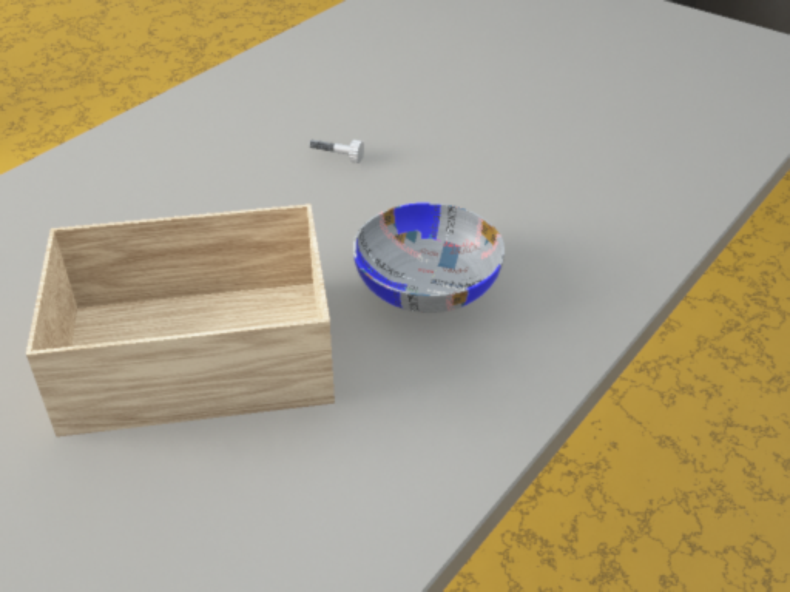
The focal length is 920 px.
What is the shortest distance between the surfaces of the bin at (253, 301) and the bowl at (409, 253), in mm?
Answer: 33
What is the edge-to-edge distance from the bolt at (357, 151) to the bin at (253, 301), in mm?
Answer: 195
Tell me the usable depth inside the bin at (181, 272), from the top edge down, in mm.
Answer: 85
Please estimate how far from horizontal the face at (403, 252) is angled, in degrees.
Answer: 36
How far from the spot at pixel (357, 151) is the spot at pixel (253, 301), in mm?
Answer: 238
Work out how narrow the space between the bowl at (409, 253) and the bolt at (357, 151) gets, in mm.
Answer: 148
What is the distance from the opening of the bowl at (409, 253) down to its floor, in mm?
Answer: 43
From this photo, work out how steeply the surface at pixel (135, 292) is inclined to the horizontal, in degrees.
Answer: 90
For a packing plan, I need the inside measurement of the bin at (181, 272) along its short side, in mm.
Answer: 143
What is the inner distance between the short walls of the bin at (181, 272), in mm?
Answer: 207
